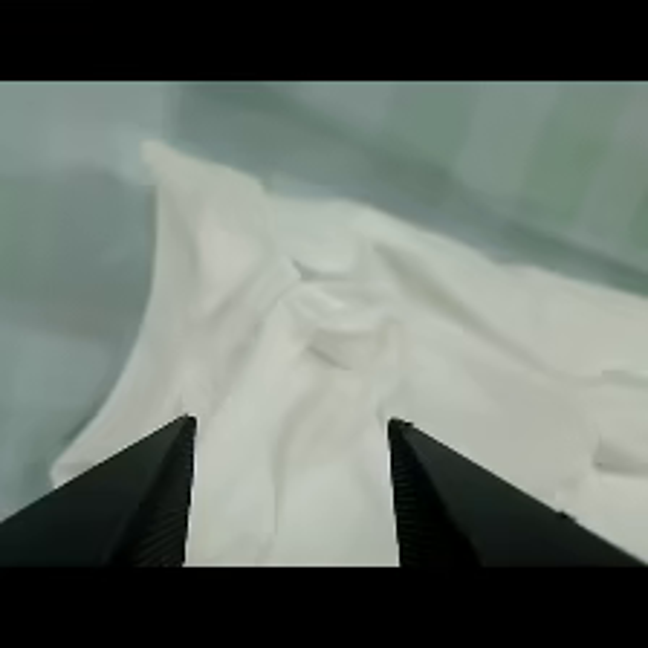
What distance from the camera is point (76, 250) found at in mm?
242

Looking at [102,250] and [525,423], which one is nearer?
[102,250]

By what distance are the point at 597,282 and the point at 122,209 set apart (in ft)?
0.806

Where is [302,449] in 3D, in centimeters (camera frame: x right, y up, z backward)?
(0.0, -5.2, -31.6)

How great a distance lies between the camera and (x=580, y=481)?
41.3cm

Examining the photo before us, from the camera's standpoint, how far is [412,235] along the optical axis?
0.980 ft

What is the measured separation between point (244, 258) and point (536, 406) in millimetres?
191

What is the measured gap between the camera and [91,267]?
247mm

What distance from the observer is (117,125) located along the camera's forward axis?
0.760 ft

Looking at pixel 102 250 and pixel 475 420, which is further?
pixel 475 420

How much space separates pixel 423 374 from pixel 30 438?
0.573 ft

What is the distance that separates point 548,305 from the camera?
0.349m

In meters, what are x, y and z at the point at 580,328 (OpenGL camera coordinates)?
(0.146, 0.004, -0.364)

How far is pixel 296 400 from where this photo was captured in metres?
0.305

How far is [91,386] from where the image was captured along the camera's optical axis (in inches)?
10.33

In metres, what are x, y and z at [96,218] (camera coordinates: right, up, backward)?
(-0.071, 0.041, -0.241)

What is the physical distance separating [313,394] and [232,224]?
89mm

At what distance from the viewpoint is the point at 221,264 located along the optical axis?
263mm

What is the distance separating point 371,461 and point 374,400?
0.035 metres

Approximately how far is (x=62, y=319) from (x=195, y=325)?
0.049 meters
